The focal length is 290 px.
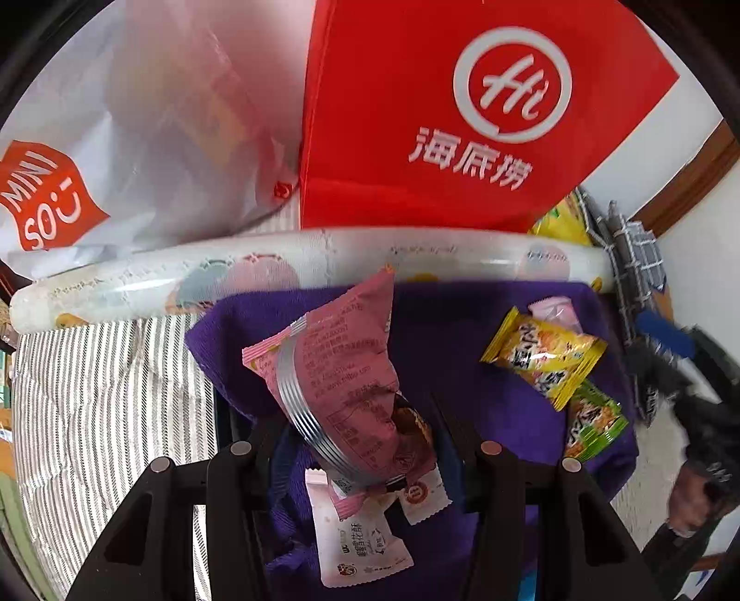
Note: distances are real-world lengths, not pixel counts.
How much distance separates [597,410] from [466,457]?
0.181m

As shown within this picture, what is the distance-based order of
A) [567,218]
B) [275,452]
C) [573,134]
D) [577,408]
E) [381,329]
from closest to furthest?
[275,452], [381,329], [573,134], [577,408], [567,218]

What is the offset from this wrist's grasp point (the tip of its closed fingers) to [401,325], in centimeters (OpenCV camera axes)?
(2.4, -3.2, 5.2)

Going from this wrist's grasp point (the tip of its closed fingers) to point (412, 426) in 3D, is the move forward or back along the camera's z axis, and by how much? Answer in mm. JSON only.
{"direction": "back", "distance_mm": 35}

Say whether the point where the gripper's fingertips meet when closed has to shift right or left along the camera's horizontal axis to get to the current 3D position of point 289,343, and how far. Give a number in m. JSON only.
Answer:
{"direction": "left", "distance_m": 0.025}

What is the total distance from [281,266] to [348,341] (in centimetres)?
7.9

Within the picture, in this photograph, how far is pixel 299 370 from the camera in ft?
0.277

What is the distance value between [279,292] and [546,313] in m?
0.211

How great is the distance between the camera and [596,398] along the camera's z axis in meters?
0.170

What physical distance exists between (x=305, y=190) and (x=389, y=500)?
7.82 inches

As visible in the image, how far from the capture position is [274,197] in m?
0.209

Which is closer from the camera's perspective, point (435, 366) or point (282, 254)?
point (282, 254)

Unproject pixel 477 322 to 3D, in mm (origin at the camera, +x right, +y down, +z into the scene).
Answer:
(84, 1, 201)

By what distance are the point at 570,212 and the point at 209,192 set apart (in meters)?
0.376

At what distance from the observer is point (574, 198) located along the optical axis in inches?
11.55

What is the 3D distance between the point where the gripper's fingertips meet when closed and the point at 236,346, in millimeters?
70

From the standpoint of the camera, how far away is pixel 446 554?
129 mm

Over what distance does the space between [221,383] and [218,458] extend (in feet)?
0.206

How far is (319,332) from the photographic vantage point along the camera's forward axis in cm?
9.0

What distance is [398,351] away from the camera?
0.180 meters

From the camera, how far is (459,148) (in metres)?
0.153

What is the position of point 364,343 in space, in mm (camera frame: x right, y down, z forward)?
(0, 7, 91)

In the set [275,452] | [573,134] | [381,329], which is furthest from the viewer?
[573,134]

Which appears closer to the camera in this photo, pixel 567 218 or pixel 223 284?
pixel 223 284

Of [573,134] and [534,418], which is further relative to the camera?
[534,418]

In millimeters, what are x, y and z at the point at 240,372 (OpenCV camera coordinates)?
(-63, 26, 134)

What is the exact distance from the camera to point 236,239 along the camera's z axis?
147mm
